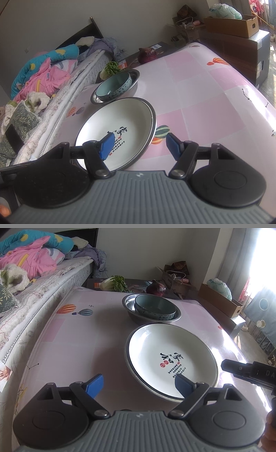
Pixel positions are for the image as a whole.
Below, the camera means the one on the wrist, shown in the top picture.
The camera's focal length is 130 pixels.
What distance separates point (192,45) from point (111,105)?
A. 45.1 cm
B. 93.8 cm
A
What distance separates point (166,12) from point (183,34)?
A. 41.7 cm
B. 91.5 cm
A
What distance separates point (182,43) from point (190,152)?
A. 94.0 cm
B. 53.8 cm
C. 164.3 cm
C
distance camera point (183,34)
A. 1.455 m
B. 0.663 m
A
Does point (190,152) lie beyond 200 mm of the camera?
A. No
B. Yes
A
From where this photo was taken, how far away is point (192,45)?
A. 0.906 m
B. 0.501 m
B
